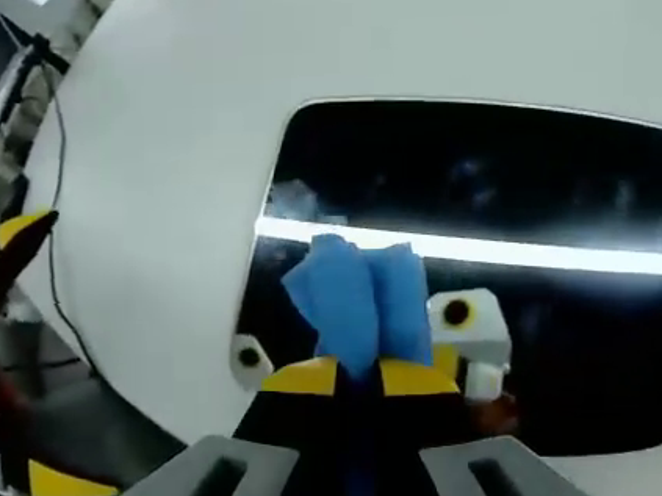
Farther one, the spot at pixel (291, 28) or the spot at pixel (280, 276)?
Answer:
The spot at pixel (291, 28).
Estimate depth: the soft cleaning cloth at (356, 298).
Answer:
~4.3 inches.
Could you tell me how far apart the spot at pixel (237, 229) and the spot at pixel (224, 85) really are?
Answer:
~4.6 inches.
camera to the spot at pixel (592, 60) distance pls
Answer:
~4.7 inches.
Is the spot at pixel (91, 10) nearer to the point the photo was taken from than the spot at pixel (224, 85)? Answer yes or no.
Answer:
No.
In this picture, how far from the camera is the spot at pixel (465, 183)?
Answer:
~5.3 inches.
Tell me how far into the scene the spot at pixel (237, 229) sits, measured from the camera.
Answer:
~7.0 inches.
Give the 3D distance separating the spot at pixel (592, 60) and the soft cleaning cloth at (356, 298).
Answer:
~7.2 inches.
